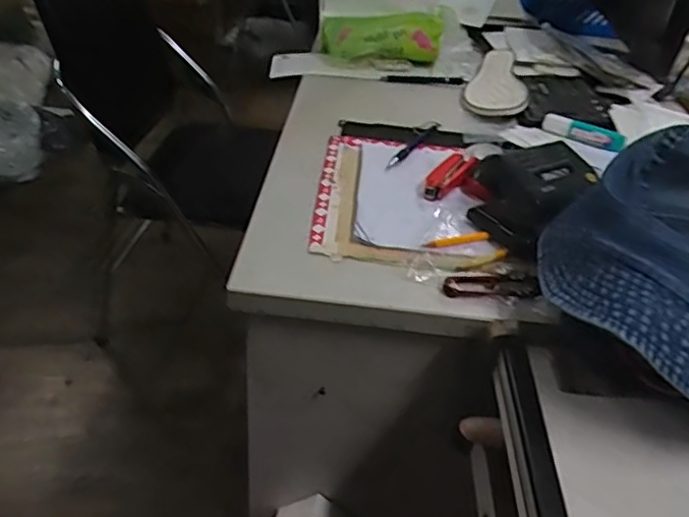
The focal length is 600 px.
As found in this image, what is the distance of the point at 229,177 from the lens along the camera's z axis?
148.0 centimetres

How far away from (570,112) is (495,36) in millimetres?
355

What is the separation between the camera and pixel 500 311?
52.5 centimetres

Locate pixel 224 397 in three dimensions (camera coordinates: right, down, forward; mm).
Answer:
(-237, 274, 1178)

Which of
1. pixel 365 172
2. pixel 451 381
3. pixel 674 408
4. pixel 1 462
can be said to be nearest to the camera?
pixel 674 408

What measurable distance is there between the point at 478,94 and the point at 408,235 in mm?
387

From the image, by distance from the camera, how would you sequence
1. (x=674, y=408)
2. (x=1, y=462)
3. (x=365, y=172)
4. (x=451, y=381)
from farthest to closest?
(x=1, y=462), (x=365, y=172), (x=451, y=381), (x=674, y=408)

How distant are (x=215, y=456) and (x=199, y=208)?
0.594m

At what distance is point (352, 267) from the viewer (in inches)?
22.01

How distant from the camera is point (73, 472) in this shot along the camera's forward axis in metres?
1.116

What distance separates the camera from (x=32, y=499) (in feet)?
3.514

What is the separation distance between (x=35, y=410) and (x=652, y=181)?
116.8 cm

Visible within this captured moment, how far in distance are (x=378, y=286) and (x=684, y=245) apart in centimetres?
24.1

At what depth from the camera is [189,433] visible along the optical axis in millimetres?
1164

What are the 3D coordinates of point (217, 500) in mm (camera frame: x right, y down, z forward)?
(-230, 436, 1077)

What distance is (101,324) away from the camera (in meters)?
1.374

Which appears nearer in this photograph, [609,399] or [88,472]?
[609,399]

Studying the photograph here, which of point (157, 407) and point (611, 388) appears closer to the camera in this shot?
point (611, 388)

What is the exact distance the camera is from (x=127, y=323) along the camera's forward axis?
1.400 m

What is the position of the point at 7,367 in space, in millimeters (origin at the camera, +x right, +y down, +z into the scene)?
(-697, 226, 1234)

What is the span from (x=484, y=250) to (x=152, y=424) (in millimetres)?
865

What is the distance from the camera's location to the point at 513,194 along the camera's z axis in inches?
22.93

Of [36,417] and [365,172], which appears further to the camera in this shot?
[36,417]
